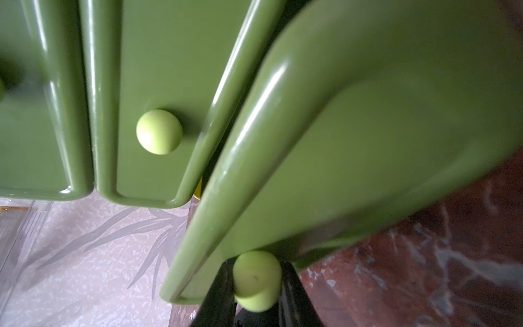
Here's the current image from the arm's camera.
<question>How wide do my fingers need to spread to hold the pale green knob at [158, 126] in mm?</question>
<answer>My estimate is 25 millimetres.</answer>
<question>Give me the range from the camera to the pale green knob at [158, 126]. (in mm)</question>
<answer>About 101 millimetres.</answer>
